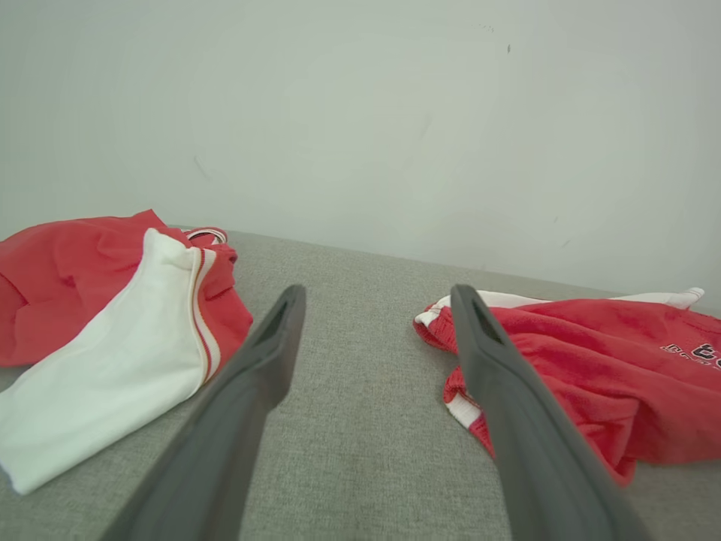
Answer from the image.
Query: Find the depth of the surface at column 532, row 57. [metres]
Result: ~0.437 m
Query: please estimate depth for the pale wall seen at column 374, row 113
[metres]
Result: ~0.476 m
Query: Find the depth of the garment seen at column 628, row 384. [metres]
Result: ~0.186 m
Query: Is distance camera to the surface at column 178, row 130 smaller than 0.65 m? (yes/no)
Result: yes
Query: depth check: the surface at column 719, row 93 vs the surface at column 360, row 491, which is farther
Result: the surface at column 719, row 93
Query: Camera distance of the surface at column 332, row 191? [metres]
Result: ~0.527 m
